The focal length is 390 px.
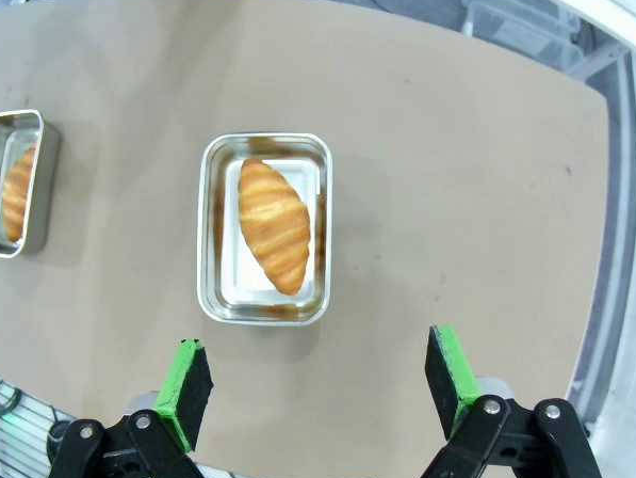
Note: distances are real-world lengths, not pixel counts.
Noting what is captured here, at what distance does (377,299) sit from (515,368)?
198mm

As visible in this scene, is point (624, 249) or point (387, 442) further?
point (624, 249)

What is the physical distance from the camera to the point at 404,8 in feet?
4.621

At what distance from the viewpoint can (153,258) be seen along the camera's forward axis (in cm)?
41.4

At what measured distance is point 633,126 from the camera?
136.6 cm

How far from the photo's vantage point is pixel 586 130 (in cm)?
42.7

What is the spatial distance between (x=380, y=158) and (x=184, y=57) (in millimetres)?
270

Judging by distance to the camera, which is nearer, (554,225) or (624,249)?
(554,225)

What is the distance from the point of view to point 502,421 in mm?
81

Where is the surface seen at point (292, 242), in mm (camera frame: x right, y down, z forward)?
(-25, 4, 381)

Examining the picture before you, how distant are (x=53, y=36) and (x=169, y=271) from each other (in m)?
0.411

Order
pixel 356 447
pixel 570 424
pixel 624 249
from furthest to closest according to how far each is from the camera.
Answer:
pixel 624 249, pixel 356 447, pixel 570 424

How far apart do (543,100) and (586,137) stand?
80 mm

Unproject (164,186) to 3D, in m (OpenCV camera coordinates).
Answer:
(-0.175, -0.061, 0.418)

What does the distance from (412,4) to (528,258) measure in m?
1.432

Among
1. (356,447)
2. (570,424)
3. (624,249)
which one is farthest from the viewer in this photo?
(624,249)

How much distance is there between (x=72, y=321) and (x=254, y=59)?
392 millimetres

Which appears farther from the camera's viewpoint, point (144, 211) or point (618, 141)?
point (618, 141)

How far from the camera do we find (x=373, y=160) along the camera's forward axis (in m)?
0.421

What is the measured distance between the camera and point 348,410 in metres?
0.409

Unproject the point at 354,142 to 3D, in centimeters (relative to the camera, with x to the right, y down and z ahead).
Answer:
(4.0, -10.8, 42.2)

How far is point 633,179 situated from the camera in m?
1.343

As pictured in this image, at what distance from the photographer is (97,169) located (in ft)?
1.372
